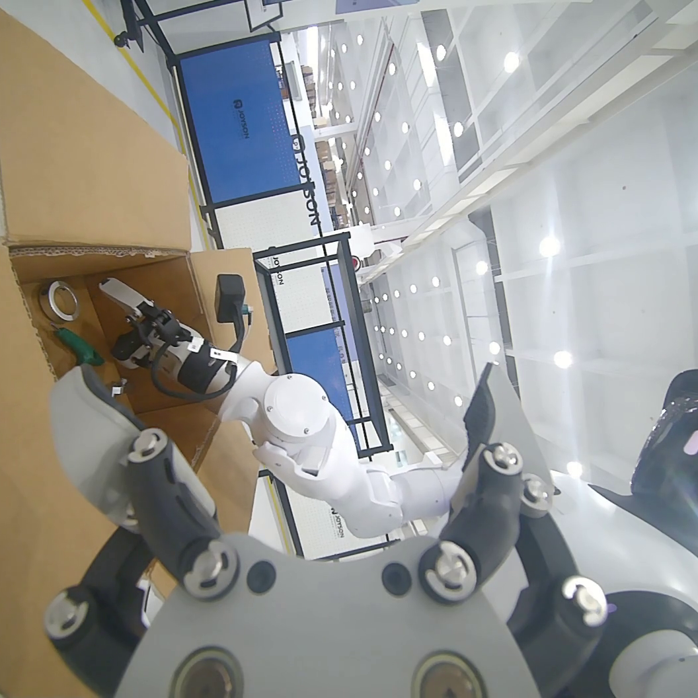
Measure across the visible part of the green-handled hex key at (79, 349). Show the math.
Real size ≈ 6.2 cm
Edge pixels: (59, 327), (95, 366)
Apparent size = √((95 - 59)² + (366 - 327)²) = 53 px
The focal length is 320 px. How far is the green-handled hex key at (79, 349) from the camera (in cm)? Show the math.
Depth = focal length × real size / apparent size = 320 × 6.2 / 53 = 37.4 cm
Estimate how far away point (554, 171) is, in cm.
378.9
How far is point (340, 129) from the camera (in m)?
5.351
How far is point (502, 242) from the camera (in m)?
4.669
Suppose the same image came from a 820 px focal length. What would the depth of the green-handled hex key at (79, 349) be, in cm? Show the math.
Depth = focal length × real size / apparent size = 820 × 6.2 / 53 = 95.9 cm
